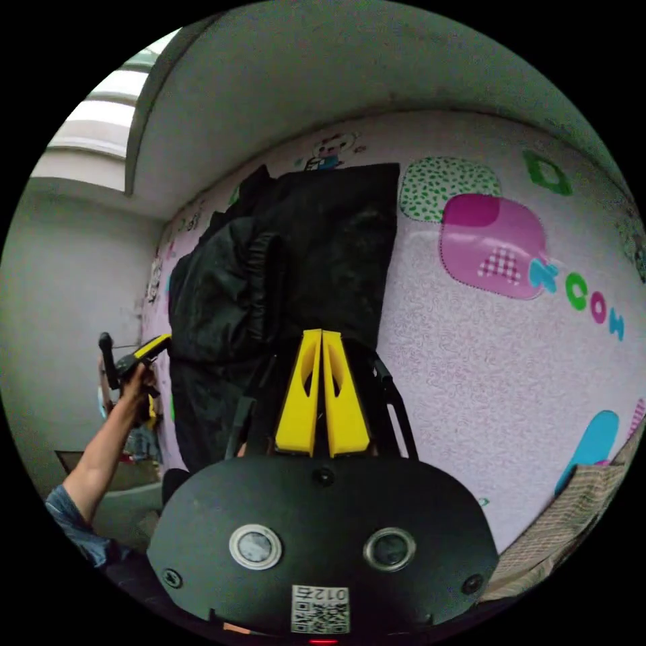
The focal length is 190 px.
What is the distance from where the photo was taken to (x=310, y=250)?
18.5cm

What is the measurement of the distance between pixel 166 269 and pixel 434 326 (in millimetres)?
1197

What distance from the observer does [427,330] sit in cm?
18.0

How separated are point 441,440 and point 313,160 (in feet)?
1.633

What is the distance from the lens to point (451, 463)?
0.148 m

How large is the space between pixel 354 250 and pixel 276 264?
0.280ft

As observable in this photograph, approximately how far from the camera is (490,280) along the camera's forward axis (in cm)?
14.6

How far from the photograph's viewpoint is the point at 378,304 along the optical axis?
6.96 inches

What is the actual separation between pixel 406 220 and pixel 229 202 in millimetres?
534

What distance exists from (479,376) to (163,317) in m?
1.092

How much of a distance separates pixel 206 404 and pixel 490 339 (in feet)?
1.587

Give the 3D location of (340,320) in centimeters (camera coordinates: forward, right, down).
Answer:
(17.6, 1.5, -0.8)

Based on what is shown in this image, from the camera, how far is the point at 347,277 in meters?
0.174

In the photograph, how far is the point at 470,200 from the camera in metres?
0.154

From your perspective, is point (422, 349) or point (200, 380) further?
point (200, 380)

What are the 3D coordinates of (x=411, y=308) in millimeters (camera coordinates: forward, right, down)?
(191, 94, -22)

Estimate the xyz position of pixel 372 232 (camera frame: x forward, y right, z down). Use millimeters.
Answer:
(170, 47, -95)

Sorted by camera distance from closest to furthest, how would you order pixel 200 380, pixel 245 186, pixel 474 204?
pixel 474 204, pixel 245 186, pixel 200 380

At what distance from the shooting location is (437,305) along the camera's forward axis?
17.6 centimetres

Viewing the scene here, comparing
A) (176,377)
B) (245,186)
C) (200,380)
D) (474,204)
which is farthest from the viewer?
(176,377)

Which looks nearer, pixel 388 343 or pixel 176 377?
pixel 388 343

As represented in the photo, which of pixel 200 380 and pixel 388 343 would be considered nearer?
pixel 388 343

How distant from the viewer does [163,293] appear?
2.524ft
